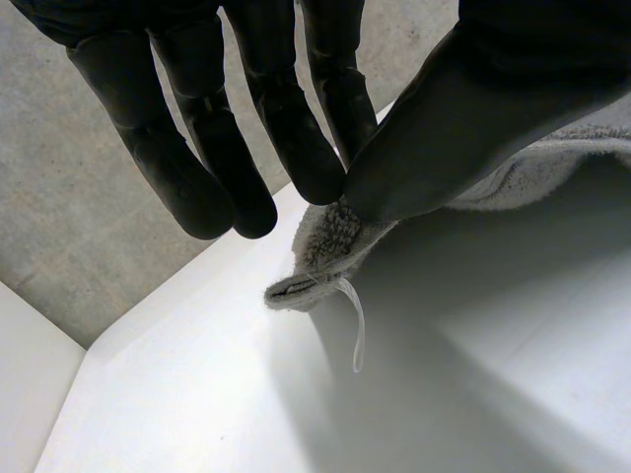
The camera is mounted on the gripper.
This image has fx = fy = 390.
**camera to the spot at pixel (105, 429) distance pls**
It's about 0.358 m away.

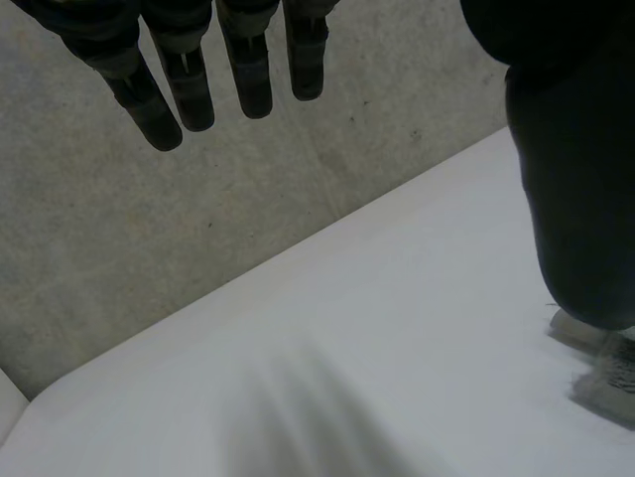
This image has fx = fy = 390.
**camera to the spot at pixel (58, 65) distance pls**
It's about 0.534 m away.

